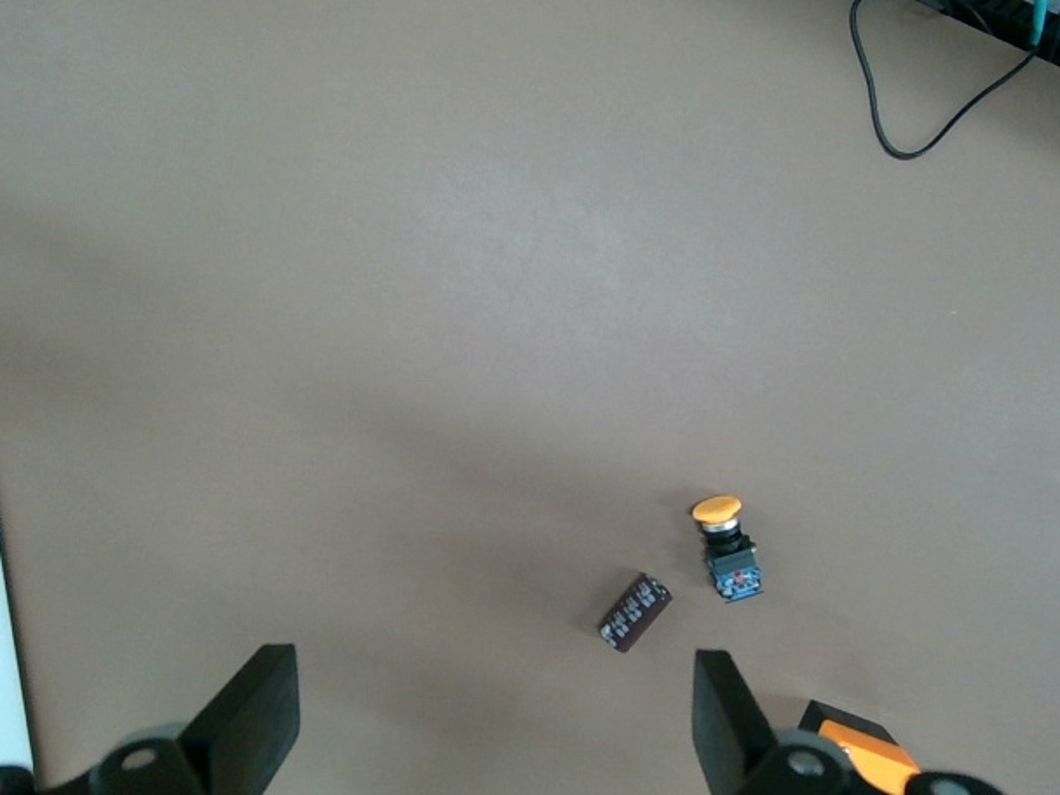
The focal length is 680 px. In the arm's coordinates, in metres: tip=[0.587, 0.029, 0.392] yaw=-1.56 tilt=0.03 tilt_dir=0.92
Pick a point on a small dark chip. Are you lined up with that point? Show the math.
Small dark chip: at (644, 600)
Where the gripper would land: (540, 447)
Error right in the image: about 0.083 m
Error up in the image: about -0.123 m
Image right, in the arm's axes = (cos(yaw), sin(yaw)) = (cos(-1.56), sin(-1.56)) = (0.011, -1.000)
Image up, in the arm's axes = (-sin(yaw), cos(yaw)) = (1.000, 0.011)
Move = error right * image right + error up * image up = 0.083 * (0.011, -1.000) + (-0.123) * (1.000, 0.011) = (-0.122, -0.084) m
Target = tip + move = (0.587, 0.029) + (-0.122, -0.084) = (0.465, -0.055) m
Length of the move = sqrt((-0.122)^2 + (-0.084)^2) = 0.148 m
Lined up (within 0.02 m)? 0.148 >= 0.02, so no
